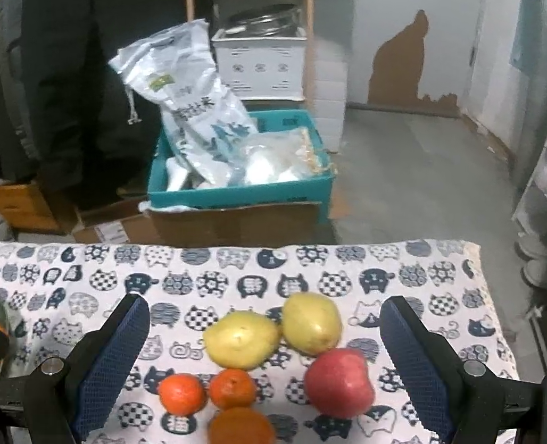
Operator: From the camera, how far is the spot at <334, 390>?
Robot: 27.1 cm
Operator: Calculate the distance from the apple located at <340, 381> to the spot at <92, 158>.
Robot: 71.5 cm
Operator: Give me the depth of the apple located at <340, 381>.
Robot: 27.1 cm
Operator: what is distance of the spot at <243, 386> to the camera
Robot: 29.2 cm
